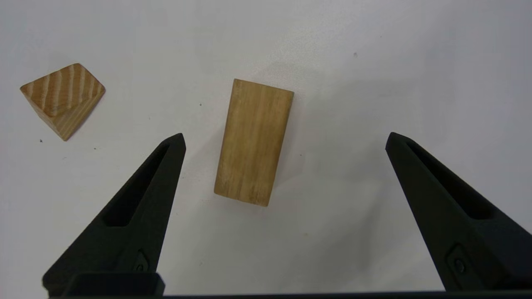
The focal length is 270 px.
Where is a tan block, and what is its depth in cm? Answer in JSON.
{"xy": [253, 143], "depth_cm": 13.0}
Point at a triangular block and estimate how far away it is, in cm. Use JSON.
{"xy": [62, 106], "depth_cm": 15.2}
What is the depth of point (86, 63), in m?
0.16
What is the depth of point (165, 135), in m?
0.17
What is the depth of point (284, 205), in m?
0.17
